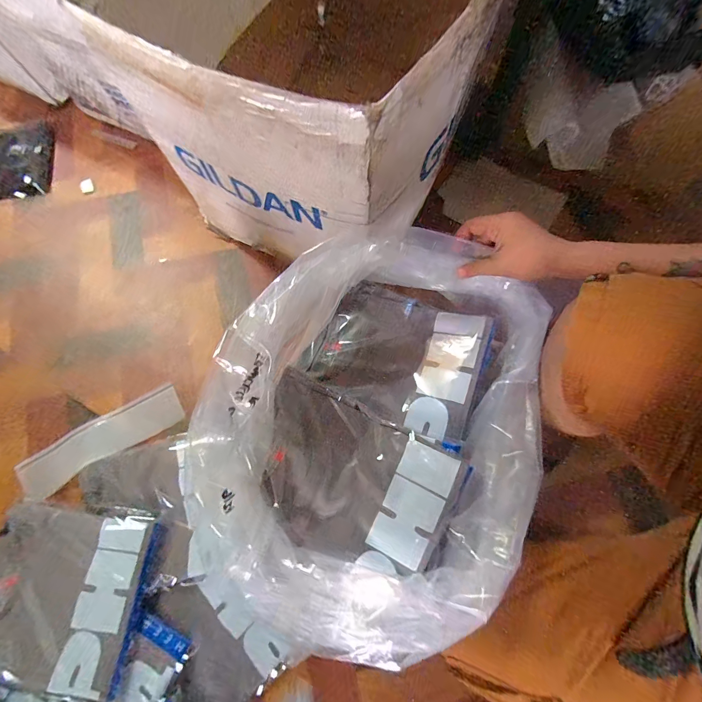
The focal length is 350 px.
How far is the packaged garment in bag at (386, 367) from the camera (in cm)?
55.3
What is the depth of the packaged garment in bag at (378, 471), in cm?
48.4
